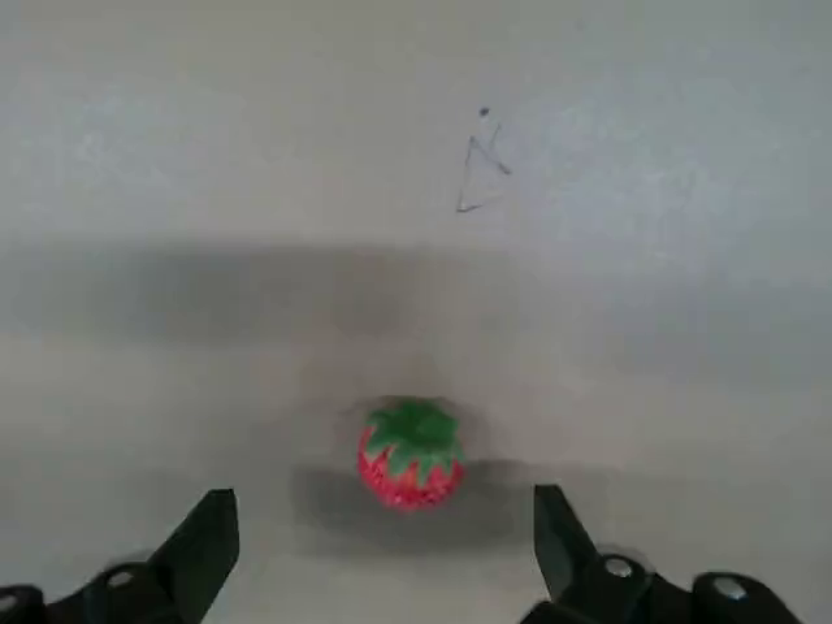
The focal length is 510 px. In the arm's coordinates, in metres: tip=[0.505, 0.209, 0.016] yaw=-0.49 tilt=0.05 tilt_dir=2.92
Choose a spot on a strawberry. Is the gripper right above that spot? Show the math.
Strawberry: pixel (408, 449)
Going straight down, the gripper lands at: (390, 490)
Gap right in the image: about 0.006 m
Gap up in the image: about 0.016 m
Image right, in the arm's axes = (cos(yaw), sin(yaw)) = (cos(-0.49), sin(-0.49)) = (0.882, -0.471)
Image up, in the arm's axes = (-sin(yaw), cos(yaw)) = (0.471, 0.882)
Move = gap right * image right + gap up * image up = 0.006 * (0.882, -0.471) + 0.016 * (0.471, 0.882) = (0.013, 0.011) m
Goal = tip + move = (0.505, 0.209) + (0.013, 0.011) = (0.518, 0.220) m
Length of the move = sqrt(0.013^2 + 0.011^2) = 0.017 m
Lined up (within 0.02 m)? 0.017 < 0.02, so yes
